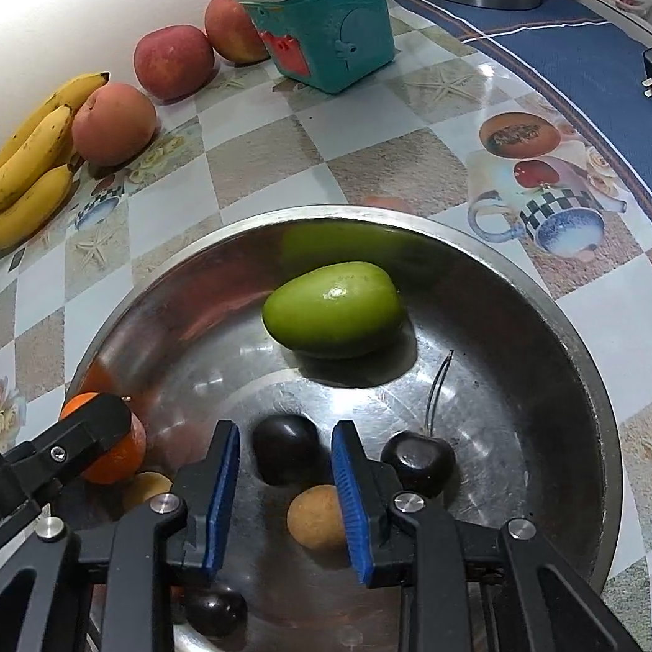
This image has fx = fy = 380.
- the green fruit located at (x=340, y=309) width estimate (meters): 0.035
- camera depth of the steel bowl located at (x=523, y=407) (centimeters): 12.4
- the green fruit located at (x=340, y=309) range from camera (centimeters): 13.4
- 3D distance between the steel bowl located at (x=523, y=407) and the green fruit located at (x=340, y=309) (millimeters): 82
